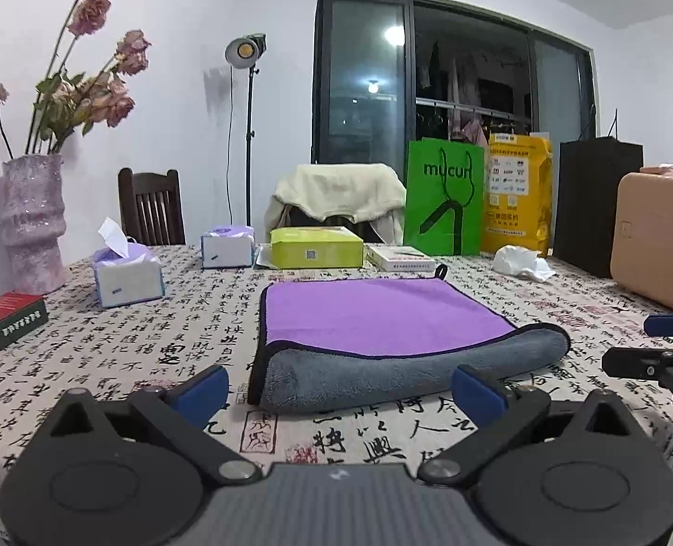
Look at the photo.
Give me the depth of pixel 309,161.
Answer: roughly 205.9cm
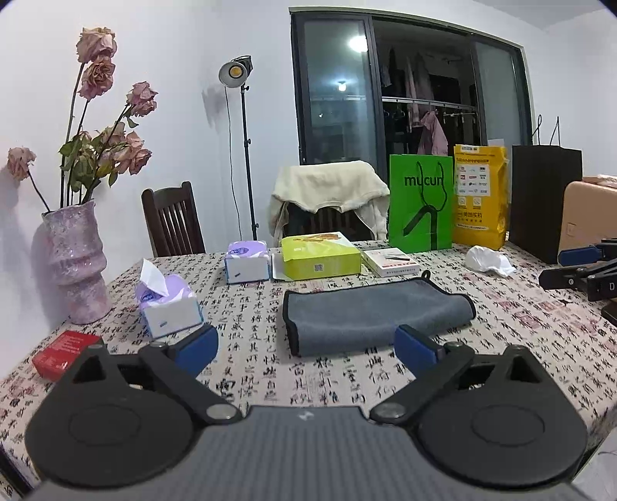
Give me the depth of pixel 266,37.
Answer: roughly 171.5cm
